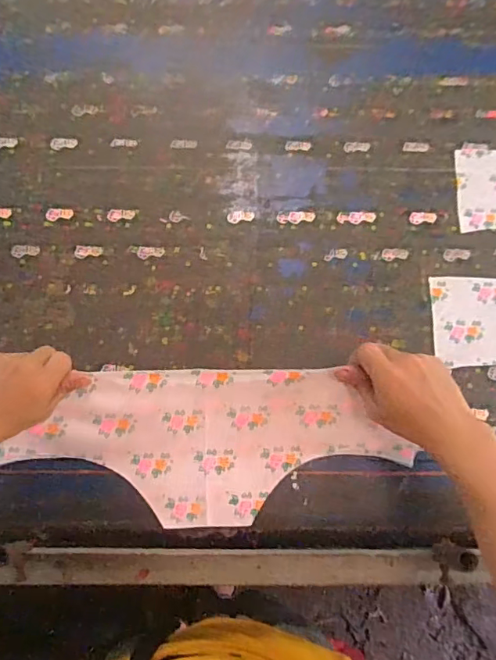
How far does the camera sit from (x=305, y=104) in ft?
2.440

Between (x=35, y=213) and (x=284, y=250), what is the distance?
31.3 centimetres

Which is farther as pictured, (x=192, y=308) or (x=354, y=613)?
(x=354, y=613)

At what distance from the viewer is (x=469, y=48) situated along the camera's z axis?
798 mm

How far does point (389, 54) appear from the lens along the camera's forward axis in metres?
0.785

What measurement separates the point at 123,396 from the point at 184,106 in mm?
410

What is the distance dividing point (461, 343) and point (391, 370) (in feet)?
0.602

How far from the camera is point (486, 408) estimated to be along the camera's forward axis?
1.971 feet

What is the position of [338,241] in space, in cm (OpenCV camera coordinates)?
(10.8, -10.0, 67.1)

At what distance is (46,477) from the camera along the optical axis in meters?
0.539

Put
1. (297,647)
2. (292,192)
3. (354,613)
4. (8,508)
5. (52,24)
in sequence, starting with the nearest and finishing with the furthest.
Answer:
(8,508) → (297,647) → (292,192) → (52,24) → (354,613)

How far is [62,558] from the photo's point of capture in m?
0.506

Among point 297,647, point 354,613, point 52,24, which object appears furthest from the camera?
point 354,613

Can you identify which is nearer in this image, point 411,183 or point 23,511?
point 23,511

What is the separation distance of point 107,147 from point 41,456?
0.406 metres

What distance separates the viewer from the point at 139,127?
0.709m

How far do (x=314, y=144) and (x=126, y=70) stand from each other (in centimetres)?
27.3

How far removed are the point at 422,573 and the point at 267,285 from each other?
37.5cm

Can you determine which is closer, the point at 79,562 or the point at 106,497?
the point at 79,562

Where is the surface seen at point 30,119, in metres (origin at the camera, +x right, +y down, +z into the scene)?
(-0.287, -0.267, 0.698)

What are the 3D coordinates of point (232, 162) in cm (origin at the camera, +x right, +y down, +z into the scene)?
(-2.4, -20.5, 69.8)

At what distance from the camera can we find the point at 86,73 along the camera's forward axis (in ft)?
2.417

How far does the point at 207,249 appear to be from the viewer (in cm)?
64.9
